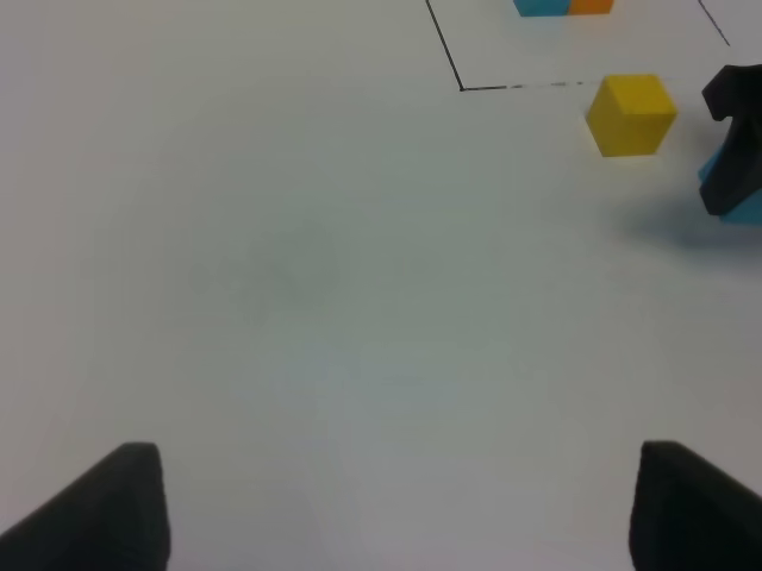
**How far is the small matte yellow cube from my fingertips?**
about 41.4 cm

